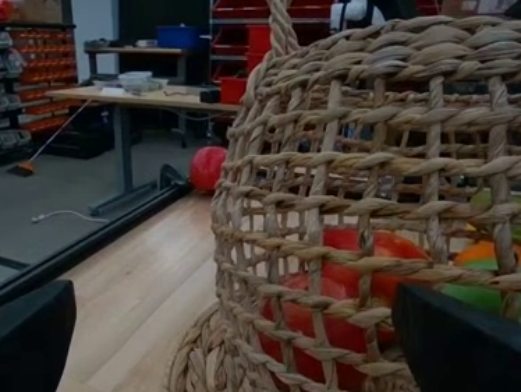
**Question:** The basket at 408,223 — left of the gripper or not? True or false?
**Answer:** false

